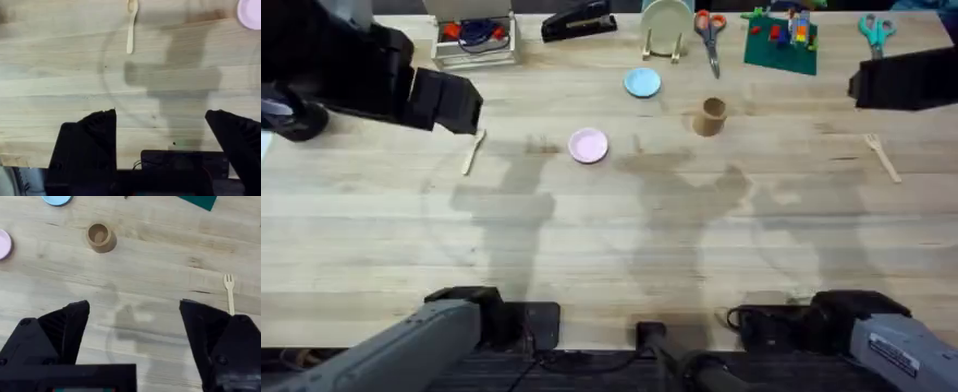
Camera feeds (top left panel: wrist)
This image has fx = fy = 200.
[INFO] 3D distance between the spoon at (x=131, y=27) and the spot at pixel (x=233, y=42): 20.3 cm
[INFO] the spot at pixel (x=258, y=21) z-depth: 38.1 cm
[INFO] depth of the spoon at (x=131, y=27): 42.1 cm
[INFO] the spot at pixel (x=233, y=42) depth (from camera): 40.1 cm
